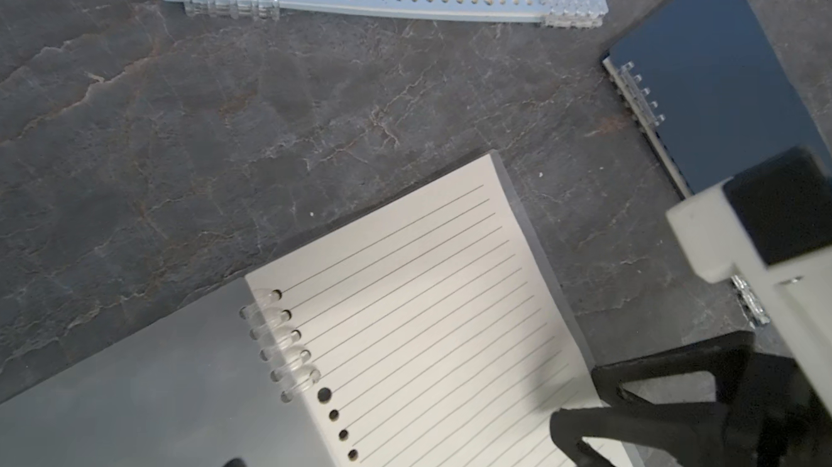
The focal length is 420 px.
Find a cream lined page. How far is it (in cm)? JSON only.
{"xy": [415, 297], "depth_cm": 21.7}
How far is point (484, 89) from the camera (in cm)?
24.9
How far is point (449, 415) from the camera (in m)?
0.215
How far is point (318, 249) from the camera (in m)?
0.205
